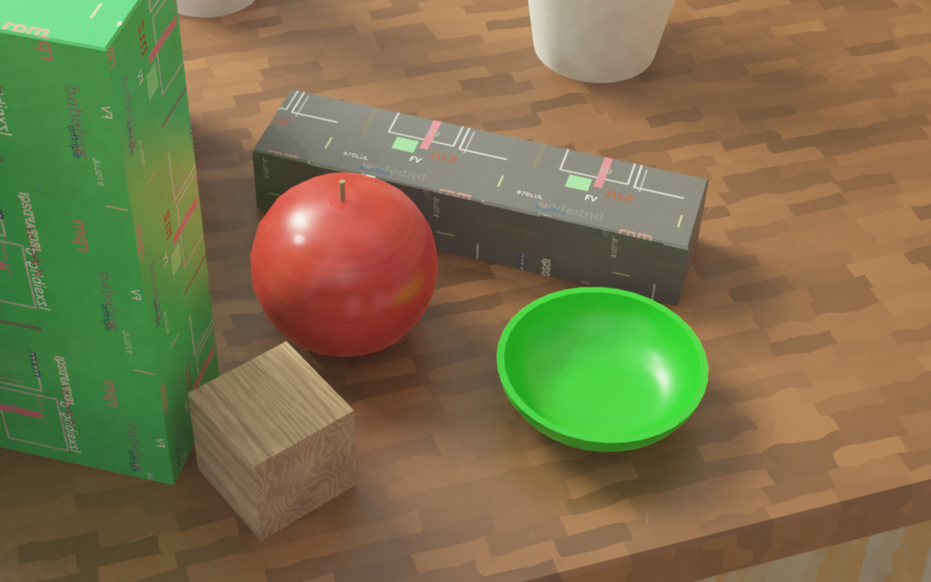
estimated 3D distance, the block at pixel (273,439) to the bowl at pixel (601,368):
16.1 cm
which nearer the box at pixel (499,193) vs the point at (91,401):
The point at (91,401)
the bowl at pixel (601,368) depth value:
68.3 cm
